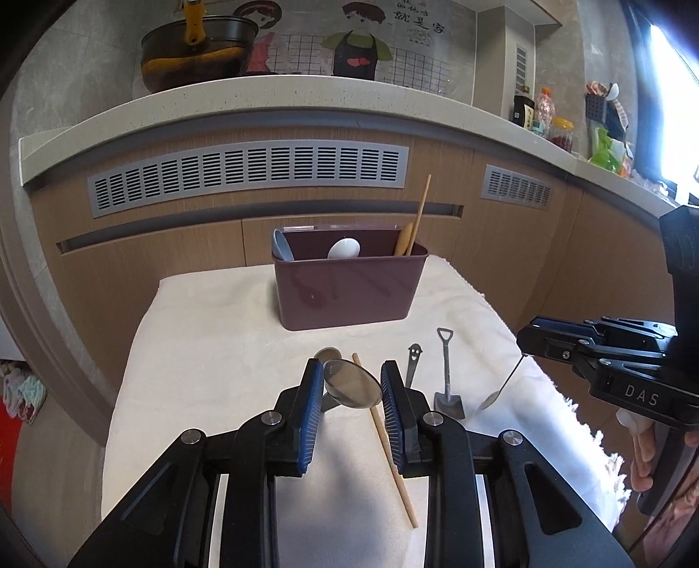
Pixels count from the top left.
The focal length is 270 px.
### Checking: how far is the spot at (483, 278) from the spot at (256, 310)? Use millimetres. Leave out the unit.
555

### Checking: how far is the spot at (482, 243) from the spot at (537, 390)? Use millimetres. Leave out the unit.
399

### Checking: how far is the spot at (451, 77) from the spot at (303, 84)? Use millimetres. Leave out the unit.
896

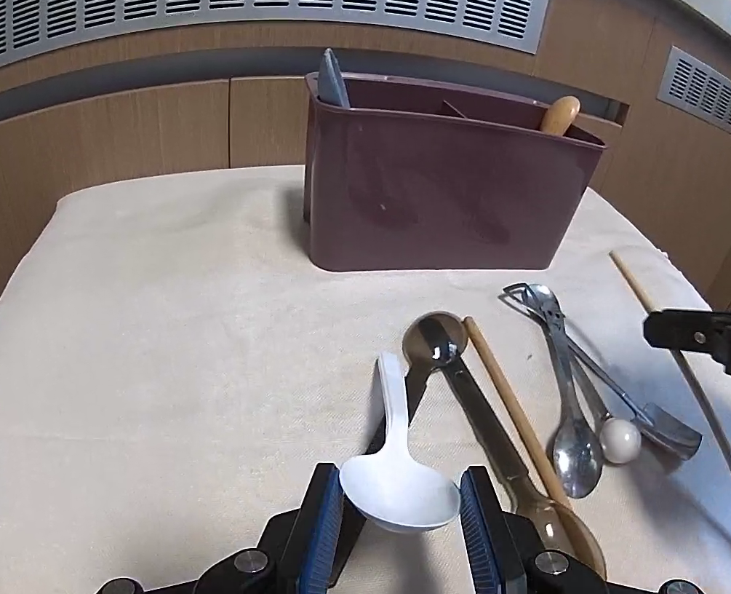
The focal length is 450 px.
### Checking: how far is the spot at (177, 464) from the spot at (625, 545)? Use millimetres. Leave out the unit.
192

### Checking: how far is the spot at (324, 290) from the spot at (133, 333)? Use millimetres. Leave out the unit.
110

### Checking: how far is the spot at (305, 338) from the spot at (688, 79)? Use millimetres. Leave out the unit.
561

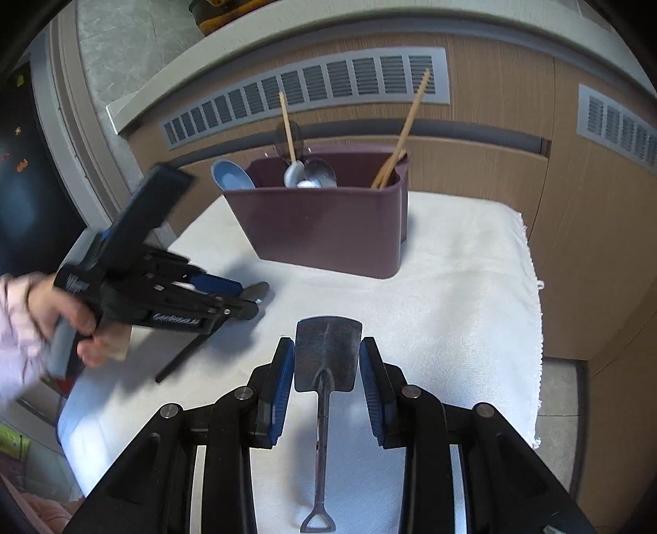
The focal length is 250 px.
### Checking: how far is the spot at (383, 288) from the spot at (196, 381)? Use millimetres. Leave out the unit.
190

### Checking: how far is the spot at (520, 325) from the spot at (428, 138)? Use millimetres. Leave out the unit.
242

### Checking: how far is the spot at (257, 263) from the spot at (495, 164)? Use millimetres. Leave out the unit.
321

